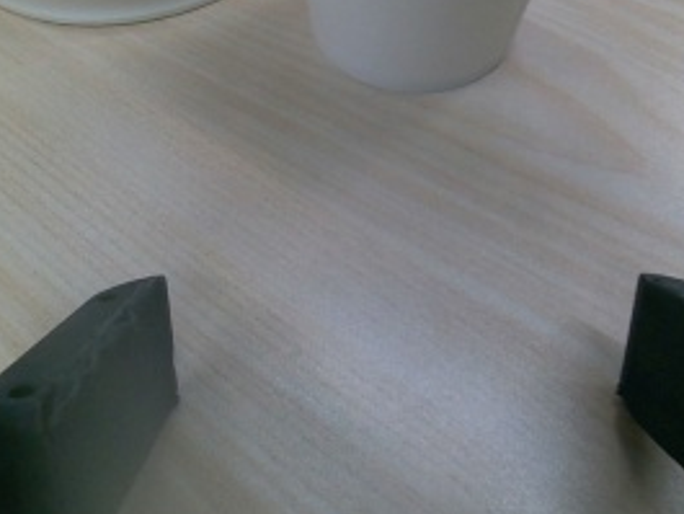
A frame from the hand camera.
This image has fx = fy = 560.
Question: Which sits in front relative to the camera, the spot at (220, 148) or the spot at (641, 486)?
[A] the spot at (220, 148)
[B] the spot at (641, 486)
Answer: [B] the spot at (641, 486)

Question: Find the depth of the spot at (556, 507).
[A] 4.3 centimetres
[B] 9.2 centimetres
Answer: [B] 9.2 centimetres

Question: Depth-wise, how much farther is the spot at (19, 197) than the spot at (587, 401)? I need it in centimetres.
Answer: 2.5 centimetres

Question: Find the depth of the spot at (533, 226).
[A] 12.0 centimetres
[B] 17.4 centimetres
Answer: [A] 12.0 centimetres

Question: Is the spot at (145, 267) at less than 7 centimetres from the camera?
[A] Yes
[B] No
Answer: [B] No

